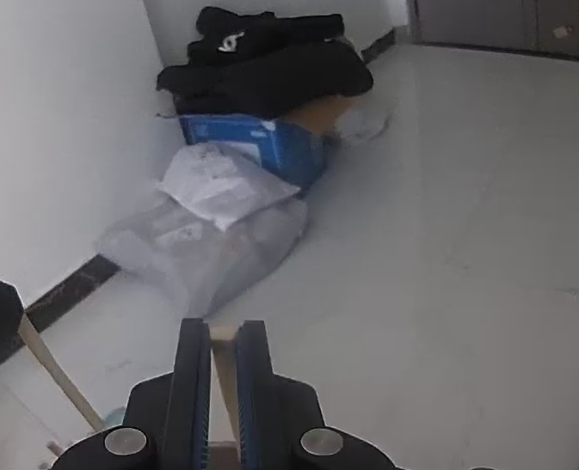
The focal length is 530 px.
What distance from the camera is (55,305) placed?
3.703 ft

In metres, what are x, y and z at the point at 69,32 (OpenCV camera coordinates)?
(-0.467, -0.435, 1.007)

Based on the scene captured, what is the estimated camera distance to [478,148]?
1.469m

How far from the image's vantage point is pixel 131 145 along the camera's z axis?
1.221 m

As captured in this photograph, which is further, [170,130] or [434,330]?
[170,130]

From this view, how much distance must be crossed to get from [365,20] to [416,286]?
4.678 feet

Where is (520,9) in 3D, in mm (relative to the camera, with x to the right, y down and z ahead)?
(1008, -926, 1950)

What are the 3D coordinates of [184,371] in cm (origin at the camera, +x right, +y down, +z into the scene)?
(-2.0, 2.6, 9.8)

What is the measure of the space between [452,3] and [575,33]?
1.858ft

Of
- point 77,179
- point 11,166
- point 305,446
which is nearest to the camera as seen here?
point 305,446

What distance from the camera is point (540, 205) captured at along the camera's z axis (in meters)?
1.204

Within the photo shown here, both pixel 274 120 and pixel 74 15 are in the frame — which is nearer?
pixel 74 15

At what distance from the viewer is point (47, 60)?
38.83 inches

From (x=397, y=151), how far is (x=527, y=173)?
0.394m

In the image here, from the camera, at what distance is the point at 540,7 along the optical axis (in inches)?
74.47

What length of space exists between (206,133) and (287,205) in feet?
0.954

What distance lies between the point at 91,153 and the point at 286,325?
1.905 ft

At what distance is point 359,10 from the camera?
2037 mm

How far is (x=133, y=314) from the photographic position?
112.1 centimetres

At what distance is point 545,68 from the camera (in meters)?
1.878

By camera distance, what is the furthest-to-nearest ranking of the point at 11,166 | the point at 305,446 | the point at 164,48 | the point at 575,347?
the point at 164,48, the point at 11,166, the point at 575,347, the point at 305,446

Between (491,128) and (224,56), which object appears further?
(491,128)

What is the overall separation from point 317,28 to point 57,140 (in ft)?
2.494
